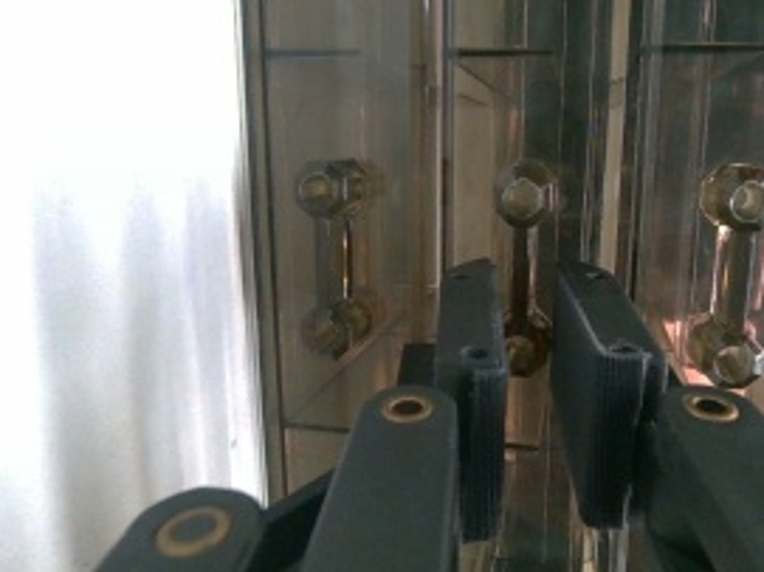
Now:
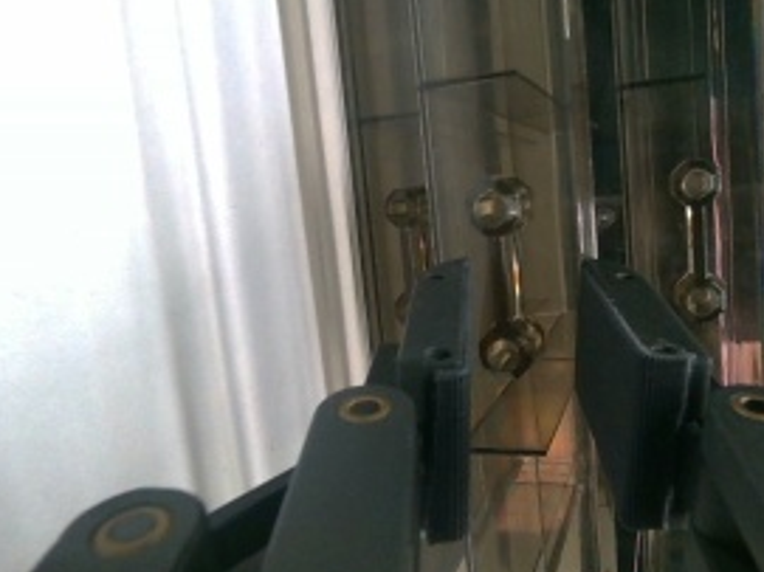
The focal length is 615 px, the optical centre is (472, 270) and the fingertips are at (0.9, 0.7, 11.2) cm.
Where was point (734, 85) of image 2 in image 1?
out of view
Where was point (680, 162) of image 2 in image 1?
[728, 163]
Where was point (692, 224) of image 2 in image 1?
[725, 251]
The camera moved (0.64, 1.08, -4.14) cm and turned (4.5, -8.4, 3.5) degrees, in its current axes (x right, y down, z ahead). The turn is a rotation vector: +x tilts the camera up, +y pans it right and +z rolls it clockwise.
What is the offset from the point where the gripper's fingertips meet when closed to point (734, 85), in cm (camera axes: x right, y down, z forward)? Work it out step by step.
In image 1: out of view, so can't triangulate
Estimated depth ~ 12.6 cm
Right of the camera = (x - centre x) * depth / focal length = (734 - 472) * 12.6 / 615 = 5.4 cm
Down from the camera = (y - centre y) * depth / focal length = (85 - 270) * 12.6 / 615 = -3.8 cm
Offset = (right, down, depth) - fingertips = (5.4, -3.8, 12.6) - (0.9, 0.7, 11.2) = (4.5, -4.5, 1.4) cm
Between the fingers? no
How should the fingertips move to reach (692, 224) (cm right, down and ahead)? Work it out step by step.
In image 1: (725, 251)
Lens distortion: small
With the camera's turn undone = (725, 251) rotated by (-4.5, 8.4, -3.5) degrees = (838, 280)
Shift in x = 838 - 692 = 146 px
Pixels from centre = 838 - 472 = 366 px
Depth = (focal length * move right - pixels from centre * move ahead) / shift = (615 * 0.64 - 366 * (-4.14)) / 146 = (393.6 - (-1515.24)) / 146 = 1908.84 / 146 = 13.1 cm
Right of the camera = (x - centre x) * depth / focal length = (692 - 472) * 13.1 / 615 = 4.7 cm
Down from the camera = (y - centre y) * depth / focal length = (224 - 270) * 13.1 / 615 = -1.0 cm
Offset = (right, down, depth) - fingertips = (4.7, -1.0, 13.1) - (0.9, 0.7, 11.2) = (3.8, -1.7, 1.9) cm
Between the fingers? no
